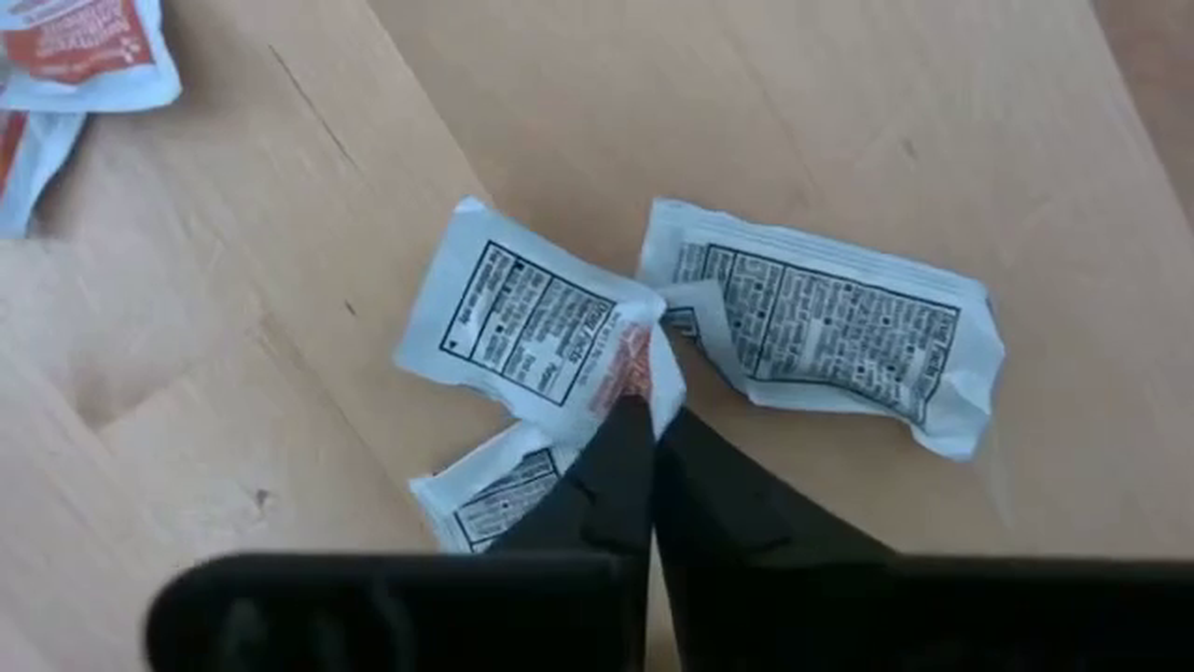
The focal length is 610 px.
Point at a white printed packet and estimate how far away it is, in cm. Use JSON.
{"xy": [864, 333], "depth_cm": 9.2}
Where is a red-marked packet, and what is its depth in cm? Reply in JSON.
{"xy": [88, 64], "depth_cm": 9.8}
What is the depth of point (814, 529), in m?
0.063
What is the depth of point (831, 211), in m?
0.094
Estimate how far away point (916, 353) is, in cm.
9.1
